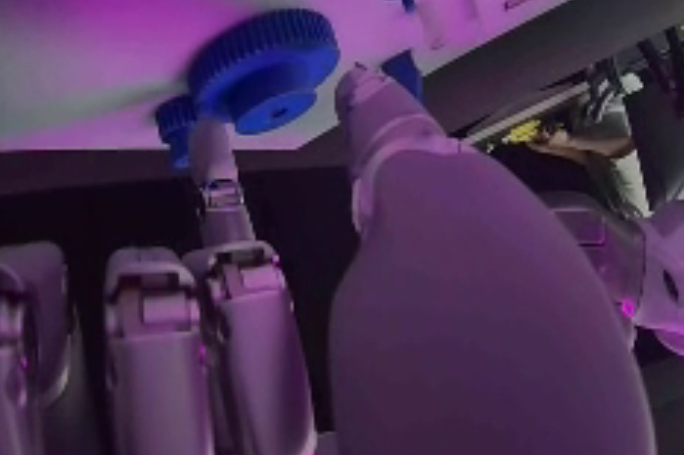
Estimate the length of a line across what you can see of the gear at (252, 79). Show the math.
Physical size ≈ 5.5 cm
Opposite edges: (195, 108), (332, 40)
Apparent size = √((332 − 195)² + (108 − 40)²) = 153 px
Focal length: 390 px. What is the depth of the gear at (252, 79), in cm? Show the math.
Distance from the camera = focal length × physical size ÷ apparent size = 390 × 5.5 ÷ 153 = 14.0 cm
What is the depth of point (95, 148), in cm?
16.5
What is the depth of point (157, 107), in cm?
15.8
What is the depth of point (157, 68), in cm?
13.2
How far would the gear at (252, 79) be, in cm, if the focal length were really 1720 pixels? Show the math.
Distance from the camera = focal length × physical size ÷ apparent size = 1720 × 5.5 ÷ 153 = 61.8 cm
